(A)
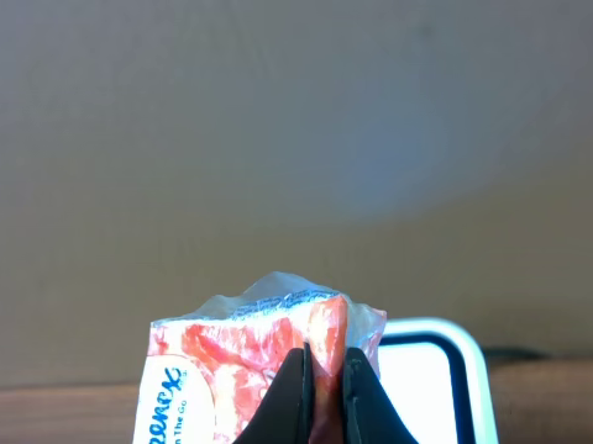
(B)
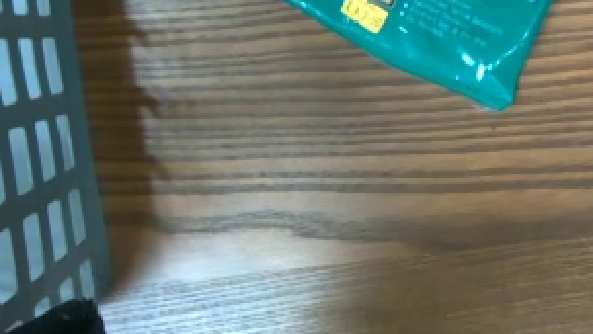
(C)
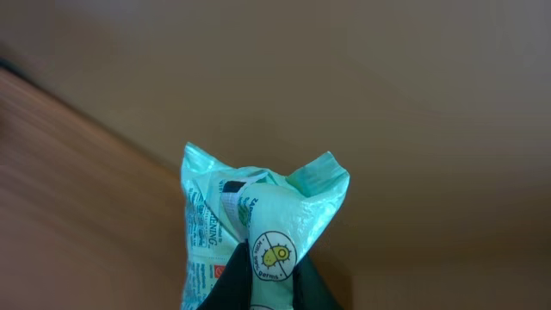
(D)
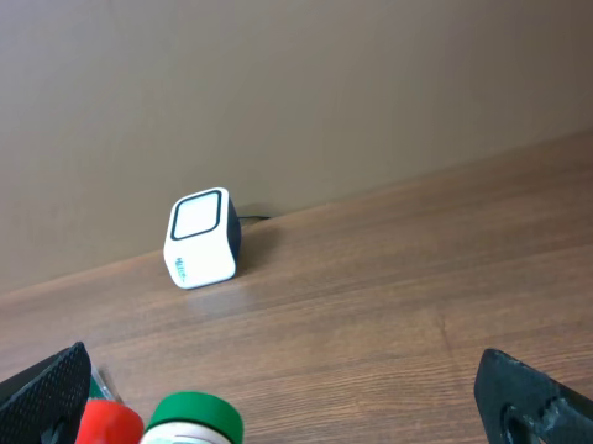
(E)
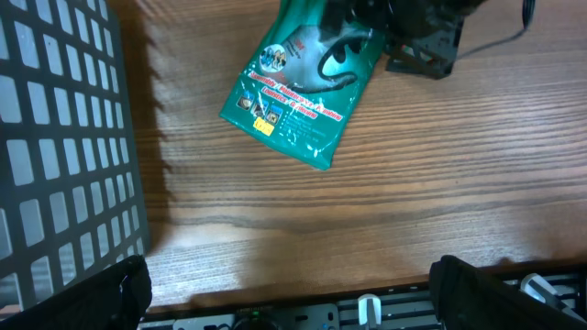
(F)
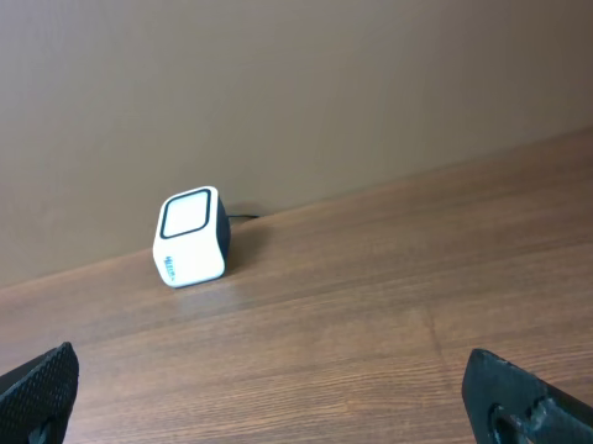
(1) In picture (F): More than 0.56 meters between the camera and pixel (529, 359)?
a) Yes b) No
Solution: b)
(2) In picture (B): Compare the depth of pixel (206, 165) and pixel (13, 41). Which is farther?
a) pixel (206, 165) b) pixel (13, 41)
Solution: a)
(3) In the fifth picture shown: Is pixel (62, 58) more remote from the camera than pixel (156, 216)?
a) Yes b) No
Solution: b)
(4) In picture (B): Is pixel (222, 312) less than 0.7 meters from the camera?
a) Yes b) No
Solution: a)
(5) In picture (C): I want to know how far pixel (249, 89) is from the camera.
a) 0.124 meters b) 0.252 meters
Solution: b)
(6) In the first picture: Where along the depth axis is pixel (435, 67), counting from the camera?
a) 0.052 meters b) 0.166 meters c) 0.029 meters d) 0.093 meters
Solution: b)
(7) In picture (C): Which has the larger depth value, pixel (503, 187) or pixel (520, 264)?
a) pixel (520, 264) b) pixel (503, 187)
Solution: a)
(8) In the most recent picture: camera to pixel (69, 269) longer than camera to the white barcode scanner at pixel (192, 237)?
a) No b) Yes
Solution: b)
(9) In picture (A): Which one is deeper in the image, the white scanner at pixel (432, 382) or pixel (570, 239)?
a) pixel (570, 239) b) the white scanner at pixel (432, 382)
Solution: a)
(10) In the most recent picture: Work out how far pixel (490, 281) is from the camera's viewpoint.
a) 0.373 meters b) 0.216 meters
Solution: a)
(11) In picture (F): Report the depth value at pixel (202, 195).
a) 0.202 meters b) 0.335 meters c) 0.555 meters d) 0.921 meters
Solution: c)
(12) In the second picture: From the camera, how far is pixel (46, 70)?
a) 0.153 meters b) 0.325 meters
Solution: b)
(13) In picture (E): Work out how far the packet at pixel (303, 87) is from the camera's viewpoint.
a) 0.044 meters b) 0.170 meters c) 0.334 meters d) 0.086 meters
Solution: c)
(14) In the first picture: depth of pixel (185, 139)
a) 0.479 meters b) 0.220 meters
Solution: b)
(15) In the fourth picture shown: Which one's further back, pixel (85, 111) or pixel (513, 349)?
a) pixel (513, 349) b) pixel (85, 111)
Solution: b)
